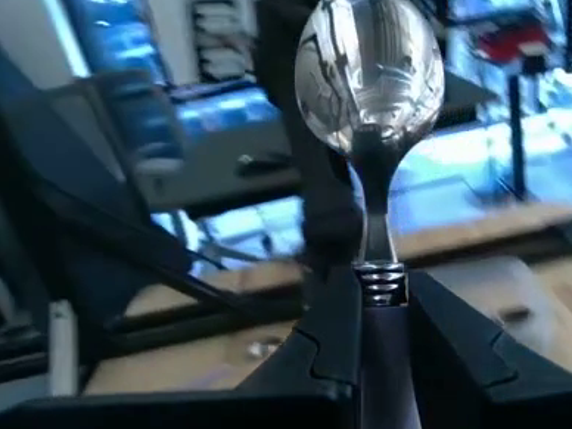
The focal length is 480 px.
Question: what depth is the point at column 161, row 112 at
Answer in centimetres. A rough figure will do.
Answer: 213cm

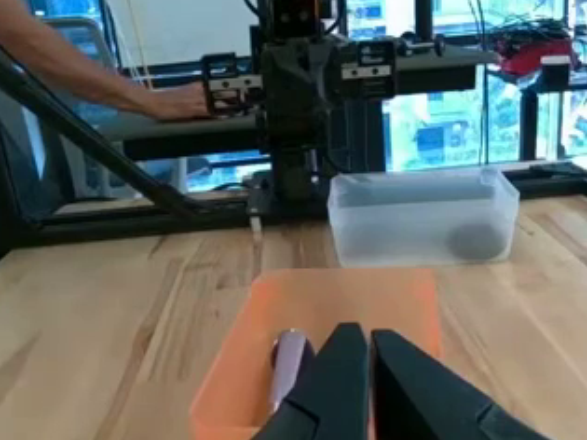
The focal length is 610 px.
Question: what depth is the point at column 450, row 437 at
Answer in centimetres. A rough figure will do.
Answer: 6cm

